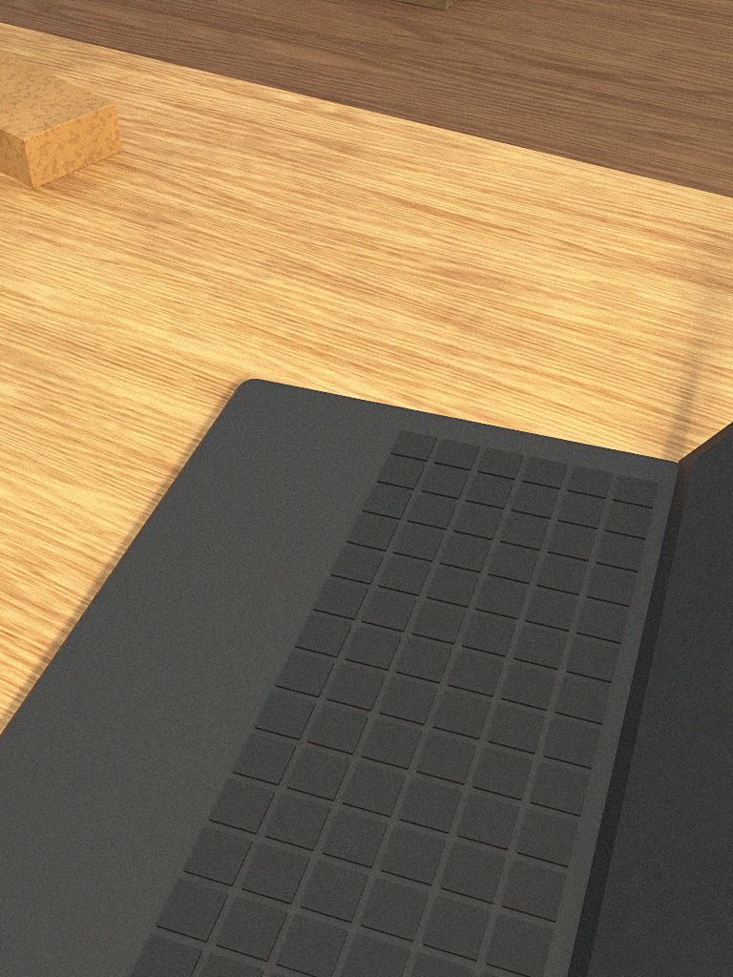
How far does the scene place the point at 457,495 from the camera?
0.502 meters

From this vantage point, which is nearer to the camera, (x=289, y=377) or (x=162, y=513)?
(x=162, y=513)

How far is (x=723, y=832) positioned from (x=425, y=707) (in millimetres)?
119

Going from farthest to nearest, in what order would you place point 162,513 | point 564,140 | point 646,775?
point 564,140 → point 162,513 → point 646,775

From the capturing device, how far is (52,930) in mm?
361

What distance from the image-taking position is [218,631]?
1.473ft

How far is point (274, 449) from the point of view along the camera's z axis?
0.526 m

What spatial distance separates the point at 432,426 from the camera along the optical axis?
53.8cm

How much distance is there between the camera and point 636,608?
1.498ft

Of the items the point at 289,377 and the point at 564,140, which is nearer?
the point at 289,377

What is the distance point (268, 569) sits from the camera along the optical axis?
473 millimetres

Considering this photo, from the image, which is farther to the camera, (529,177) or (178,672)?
(529,177)

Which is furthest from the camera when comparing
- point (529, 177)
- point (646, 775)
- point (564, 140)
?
point (564, 140)

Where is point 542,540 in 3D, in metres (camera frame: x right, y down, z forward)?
(0.069, 0.020, 0.482)

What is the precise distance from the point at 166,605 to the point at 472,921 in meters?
0.166

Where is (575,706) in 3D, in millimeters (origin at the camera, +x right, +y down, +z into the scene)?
(71, 75, 421)

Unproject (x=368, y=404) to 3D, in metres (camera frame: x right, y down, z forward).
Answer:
(0.001, -0.038, 0.550)

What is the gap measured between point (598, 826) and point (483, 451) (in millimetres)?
186

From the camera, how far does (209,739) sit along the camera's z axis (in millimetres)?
412

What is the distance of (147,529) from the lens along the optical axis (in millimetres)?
490

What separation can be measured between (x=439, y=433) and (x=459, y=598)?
0.099m

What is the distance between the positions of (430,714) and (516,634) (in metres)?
0.048

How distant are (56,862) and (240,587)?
126 mm
